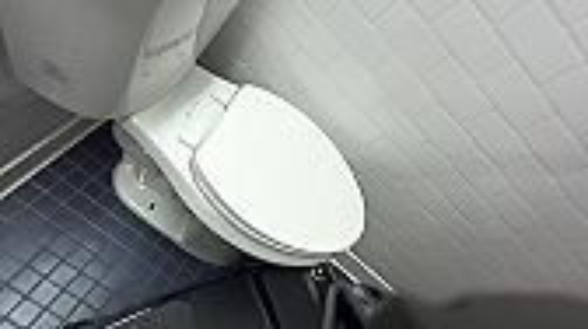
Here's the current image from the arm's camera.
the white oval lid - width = 0.404 metres
